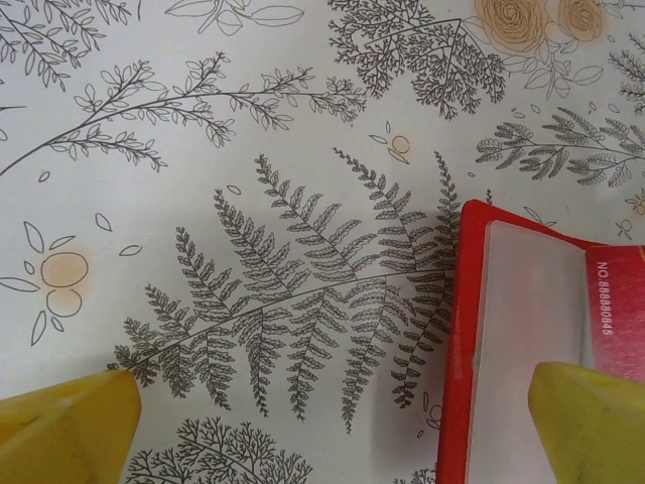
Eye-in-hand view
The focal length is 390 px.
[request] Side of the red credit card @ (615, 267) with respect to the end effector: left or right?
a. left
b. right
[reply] b
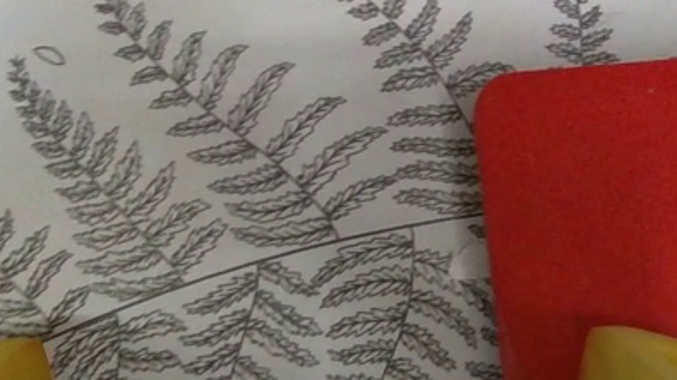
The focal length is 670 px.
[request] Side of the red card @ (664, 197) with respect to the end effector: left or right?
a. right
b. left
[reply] a
